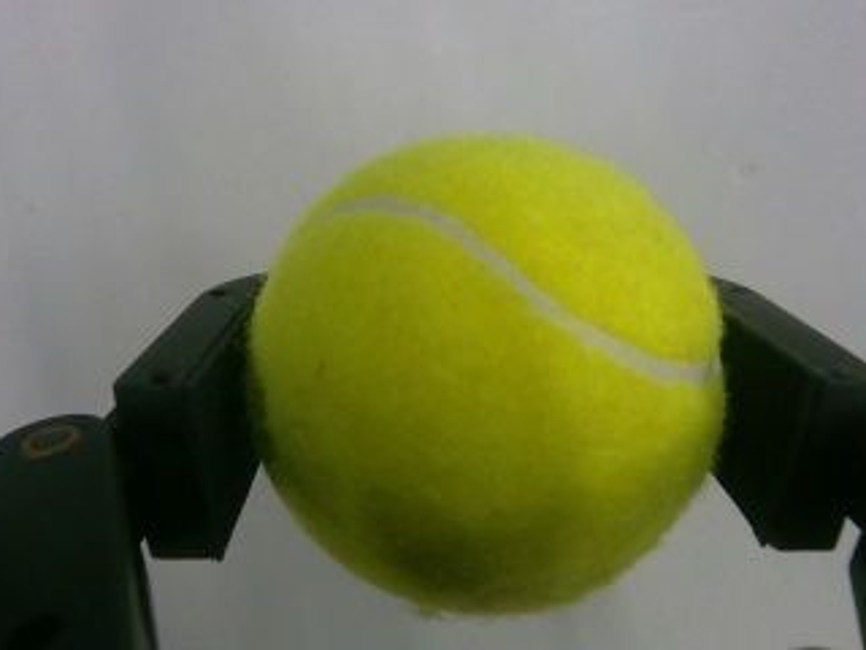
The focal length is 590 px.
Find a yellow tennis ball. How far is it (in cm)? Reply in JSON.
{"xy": [488, 318], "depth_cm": 6.5}
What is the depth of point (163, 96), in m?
0.149
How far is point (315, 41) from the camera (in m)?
0.149
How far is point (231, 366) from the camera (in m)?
0.082
